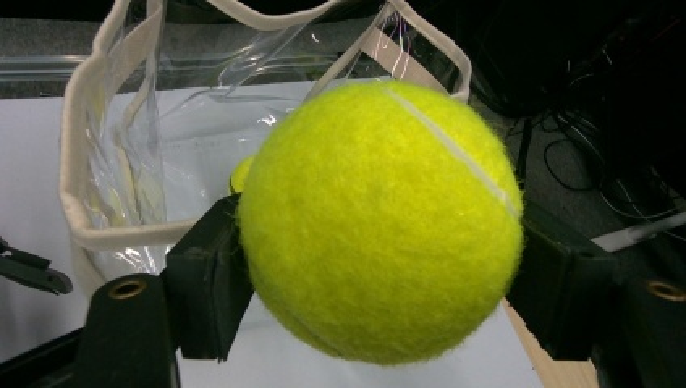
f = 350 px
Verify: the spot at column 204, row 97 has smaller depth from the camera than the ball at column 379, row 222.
no
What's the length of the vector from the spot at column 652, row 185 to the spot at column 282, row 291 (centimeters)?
roughly 208.0 cm
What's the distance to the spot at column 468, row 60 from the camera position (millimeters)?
Approximately 291 mm.
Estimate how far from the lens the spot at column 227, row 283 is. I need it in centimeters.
Estimated at 7.4 cm.
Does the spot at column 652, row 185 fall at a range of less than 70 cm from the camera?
no
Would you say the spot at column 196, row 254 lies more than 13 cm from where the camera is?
no
